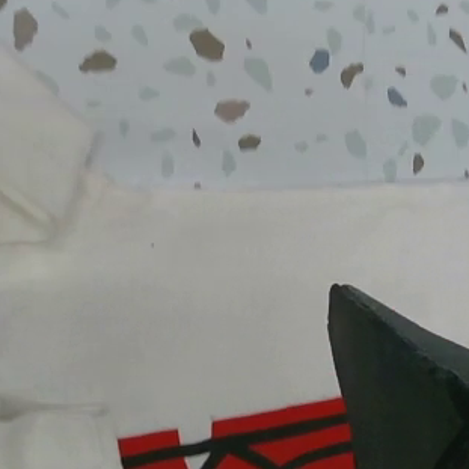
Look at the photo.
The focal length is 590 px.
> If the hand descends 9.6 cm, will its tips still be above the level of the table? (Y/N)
Y
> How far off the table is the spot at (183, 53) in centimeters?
approx. 0.0 cm
